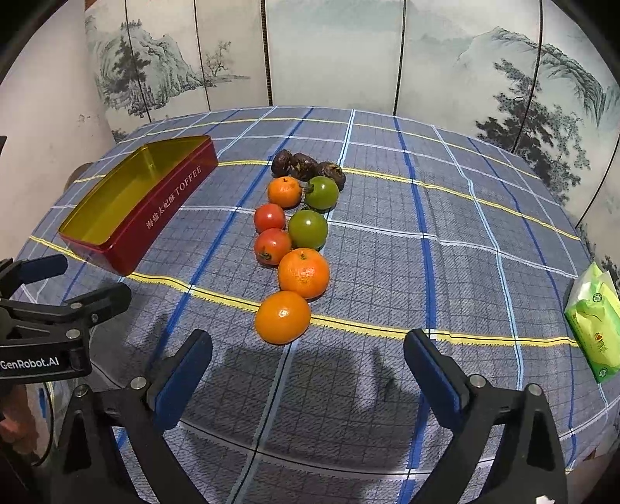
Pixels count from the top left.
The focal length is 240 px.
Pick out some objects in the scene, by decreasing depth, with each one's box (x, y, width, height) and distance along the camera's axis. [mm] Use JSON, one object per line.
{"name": "dark brown mushroom", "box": [271, 149, 22, 28], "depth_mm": 282}
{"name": "dark brown mushroom", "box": [288, 153, 30, 29], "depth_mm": 274}
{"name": "red rectangular box", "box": [59, 136, 159, 140], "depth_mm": 266}
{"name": "dark brown mushroom", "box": [317, 161, 29, 30], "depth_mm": 262}
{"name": "orange fruit", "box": [267, 176, 35, 32], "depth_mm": 243}
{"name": "green fruit", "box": [304, 176, 35, 35], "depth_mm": 235}
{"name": "red tomato", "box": [253, 203, 33, 30], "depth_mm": 218}
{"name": "green fruit", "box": [288, 209, 40, 41], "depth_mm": 199}
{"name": "red tomato", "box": [254, 228, 38, 38], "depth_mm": 194}
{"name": "orange fruit", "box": [278, 248, 52, 51], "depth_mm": 170}
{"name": "orange fruit", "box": [255, 291, 56, 54], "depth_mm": 150}

